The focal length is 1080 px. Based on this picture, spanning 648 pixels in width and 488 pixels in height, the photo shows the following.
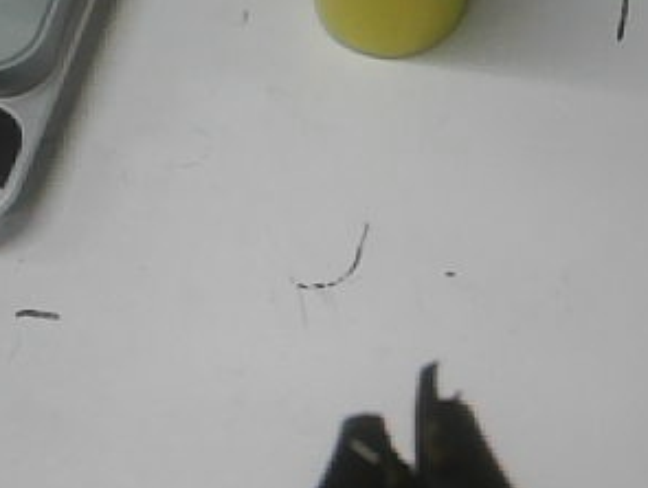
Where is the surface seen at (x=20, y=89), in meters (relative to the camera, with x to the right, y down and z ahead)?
(-0.114, -0.058, 0.414)

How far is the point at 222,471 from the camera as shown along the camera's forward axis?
36.9 centimetres

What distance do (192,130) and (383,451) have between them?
1.104ft

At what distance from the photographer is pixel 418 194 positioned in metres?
0.411

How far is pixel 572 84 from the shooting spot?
0.430 metres

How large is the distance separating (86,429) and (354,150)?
14.2 centimetres

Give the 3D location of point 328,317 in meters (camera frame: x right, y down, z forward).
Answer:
(0.002, 0.026, 0.392)

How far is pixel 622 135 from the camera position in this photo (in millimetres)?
418

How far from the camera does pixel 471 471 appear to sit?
9.7 centimetres

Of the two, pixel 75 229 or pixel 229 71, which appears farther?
pixel 229 71

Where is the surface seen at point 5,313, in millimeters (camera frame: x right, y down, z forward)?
(-114, 25, 399)

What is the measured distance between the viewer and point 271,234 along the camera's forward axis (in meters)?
0.407

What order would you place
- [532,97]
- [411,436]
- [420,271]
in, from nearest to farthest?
1. [411,436]
2. [420,271]
3. [532,97]

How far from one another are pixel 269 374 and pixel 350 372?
28mm

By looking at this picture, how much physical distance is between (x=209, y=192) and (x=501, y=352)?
4.98 inches

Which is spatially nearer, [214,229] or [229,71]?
[214,229]

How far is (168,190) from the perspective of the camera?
41.8cm

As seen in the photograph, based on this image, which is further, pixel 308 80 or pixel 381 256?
pixel 308 80

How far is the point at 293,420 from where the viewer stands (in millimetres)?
376

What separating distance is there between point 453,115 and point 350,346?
0.344 ft

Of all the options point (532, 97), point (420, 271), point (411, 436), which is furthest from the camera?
point (532, 97)

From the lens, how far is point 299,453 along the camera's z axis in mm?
370

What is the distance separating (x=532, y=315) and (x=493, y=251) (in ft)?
0.094
